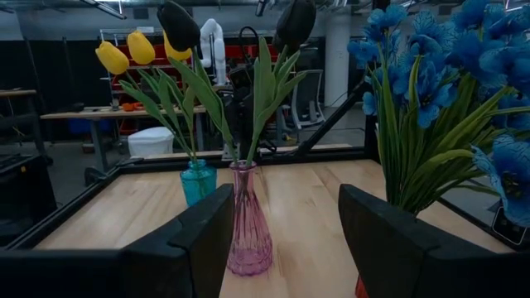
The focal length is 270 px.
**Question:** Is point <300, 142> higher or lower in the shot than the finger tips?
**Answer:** In the shot, point <300, 142> appears higher than the finger tips.

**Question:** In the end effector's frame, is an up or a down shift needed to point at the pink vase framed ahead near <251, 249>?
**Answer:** Shift down.

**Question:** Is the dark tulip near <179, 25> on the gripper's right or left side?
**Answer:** From what I can see, left.

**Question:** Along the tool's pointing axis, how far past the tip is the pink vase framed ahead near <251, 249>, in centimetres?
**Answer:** It's 18.6 cm.

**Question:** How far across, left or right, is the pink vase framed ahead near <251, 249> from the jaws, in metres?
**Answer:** Should be 0.031 m left.

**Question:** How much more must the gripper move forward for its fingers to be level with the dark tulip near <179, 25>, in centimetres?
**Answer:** About 18.6 cm, forward only.

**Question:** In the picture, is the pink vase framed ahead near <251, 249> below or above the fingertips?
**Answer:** The pink vase framed ahead near <251, 249> appears below the fingertips in the picture.

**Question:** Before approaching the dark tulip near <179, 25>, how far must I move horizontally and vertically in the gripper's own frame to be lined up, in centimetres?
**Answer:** Move 9.5 cm left and 8.2 cm up.

